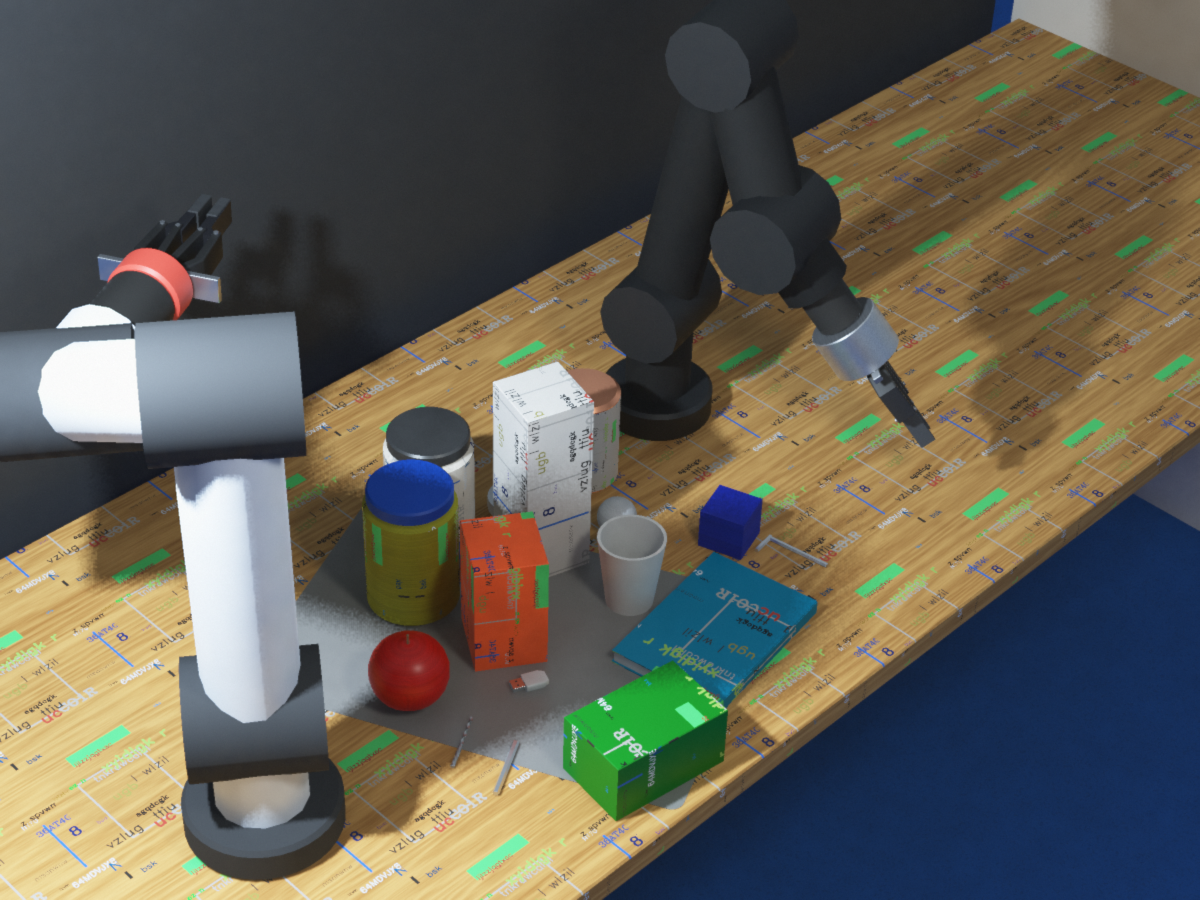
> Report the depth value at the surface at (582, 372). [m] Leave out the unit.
2.25
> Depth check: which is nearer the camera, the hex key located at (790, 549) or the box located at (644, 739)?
box
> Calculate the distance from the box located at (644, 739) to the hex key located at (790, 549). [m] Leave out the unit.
0.36
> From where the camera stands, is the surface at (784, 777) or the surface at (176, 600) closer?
surface at (176, 600)
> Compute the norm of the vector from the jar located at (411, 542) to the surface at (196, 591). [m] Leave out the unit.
0.35
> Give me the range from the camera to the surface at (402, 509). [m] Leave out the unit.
2.03
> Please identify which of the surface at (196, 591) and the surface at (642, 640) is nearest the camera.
surface at (196, 591)
